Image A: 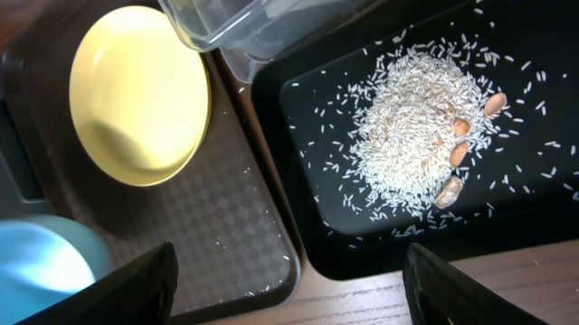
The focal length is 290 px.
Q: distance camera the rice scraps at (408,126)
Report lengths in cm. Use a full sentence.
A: Measured from the camera, the rice scraps at (408,126) are 24.0 centimeters away.
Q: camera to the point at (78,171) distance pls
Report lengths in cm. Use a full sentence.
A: Relative to the camera, the point at (78,171) sits at a depth of 37.1 centimeters.
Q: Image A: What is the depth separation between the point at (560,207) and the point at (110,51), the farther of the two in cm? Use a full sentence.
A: Subtracting the depth of the point at (560,207) from that of the point at (110,51) gives 11.2 centimeters.
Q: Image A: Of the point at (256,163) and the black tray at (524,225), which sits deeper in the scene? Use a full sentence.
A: From the camera's viewpoint, the farther of the point at (256,163) and the black tray at (524,225) is the point at (256,163).
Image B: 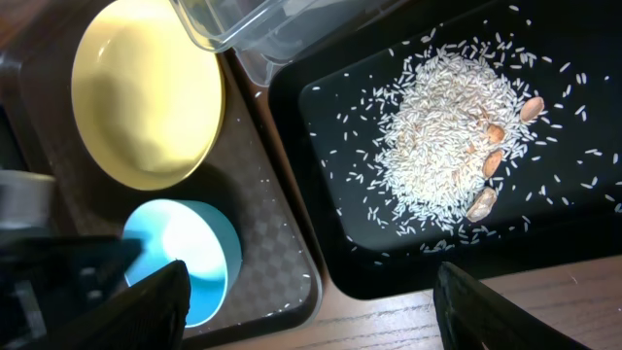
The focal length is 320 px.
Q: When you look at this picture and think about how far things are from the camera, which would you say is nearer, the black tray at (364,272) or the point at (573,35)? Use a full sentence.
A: Between the black tray at (364,272) and the point at (573,35), the lens is nearest to the point at (573,35).
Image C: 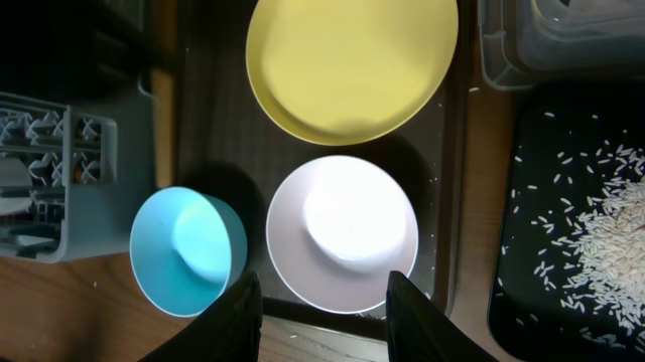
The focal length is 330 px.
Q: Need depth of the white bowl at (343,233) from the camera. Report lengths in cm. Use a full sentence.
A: The picture puts the white bowl at (343,233) at a depth of 29.1 centimeters.
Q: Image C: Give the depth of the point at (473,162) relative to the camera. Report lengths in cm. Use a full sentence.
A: The point at (473,162) sits 25.8 centimeters from the camera.
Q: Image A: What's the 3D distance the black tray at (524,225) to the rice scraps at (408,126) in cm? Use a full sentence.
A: The Euclidean distance from the black tray at (524,225) to the rice scraps at (408,126) measures 11.1 centimeters.
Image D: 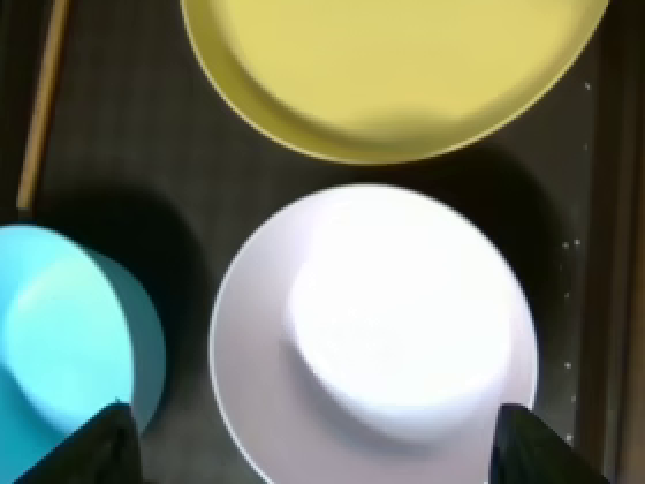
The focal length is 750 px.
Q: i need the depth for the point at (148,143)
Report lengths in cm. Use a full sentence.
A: The range from the camera to the point at (148,143) is 35.2 centimeters.
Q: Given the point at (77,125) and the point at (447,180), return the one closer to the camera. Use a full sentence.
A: Comparing the point at (77,125) and the point at (447,180), the smaller distance from the camera belongs to the point at (447,180).
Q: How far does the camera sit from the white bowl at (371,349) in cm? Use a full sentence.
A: The depth of the white bowl at (371,349) is 31.0 centimeters.
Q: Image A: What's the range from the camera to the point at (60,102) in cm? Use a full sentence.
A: The point at (60,102) appears at a camera distance of 36.6 centimeters.
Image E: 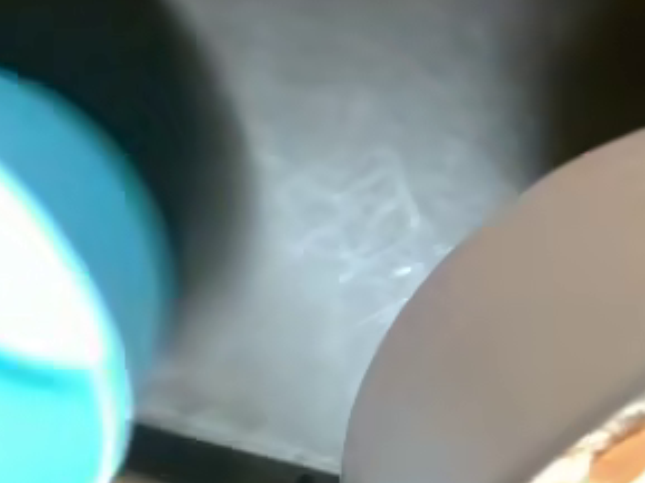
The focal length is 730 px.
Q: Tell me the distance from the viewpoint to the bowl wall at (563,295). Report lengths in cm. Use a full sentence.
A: The bowl wall at (563,295) sits 6.5 centimeters from the camera.
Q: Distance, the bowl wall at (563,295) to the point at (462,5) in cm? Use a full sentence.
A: Measured point to point, the bowl wall at (563,295) and the point at (462,5) are 8.9 centimeters apart.
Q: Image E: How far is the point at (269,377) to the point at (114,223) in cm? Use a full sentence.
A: The estimated distance from the point at (114,223) to the point at (269,377) is 6.4 centimeters.
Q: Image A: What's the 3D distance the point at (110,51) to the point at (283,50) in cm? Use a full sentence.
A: In the real scene, the point at (110,51) and the point at (283,50) are separated by 20.6 centimeters, point to point.
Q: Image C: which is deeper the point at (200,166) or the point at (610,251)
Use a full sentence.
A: Of the point at (200,166) and the point at (610,251), the one sitting further away is the point at (200,166).
